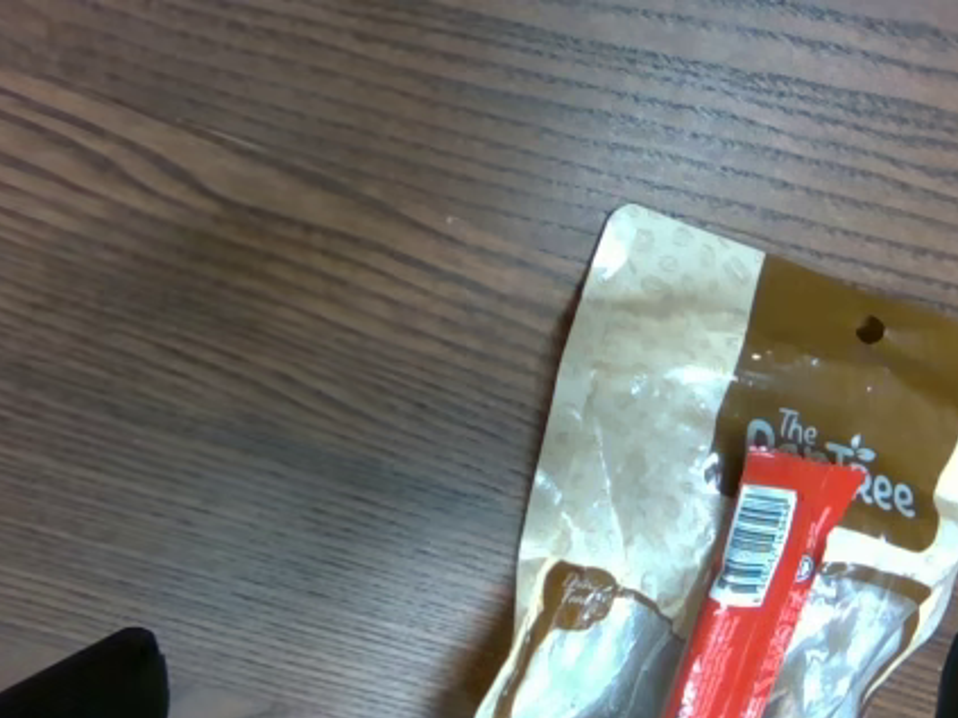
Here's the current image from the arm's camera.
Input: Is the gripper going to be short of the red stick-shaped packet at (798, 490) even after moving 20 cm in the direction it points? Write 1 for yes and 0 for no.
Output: 0
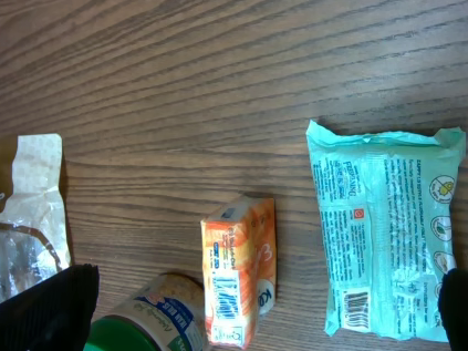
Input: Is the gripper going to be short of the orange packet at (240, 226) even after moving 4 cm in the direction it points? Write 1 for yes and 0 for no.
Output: 1
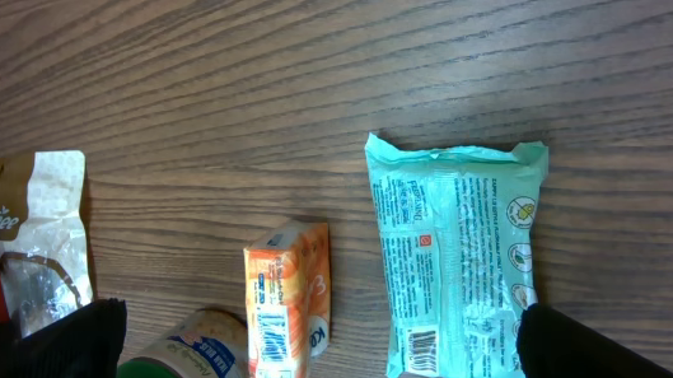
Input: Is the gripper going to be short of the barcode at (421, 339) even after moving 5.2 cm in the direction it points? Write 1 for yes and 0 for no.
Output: 1
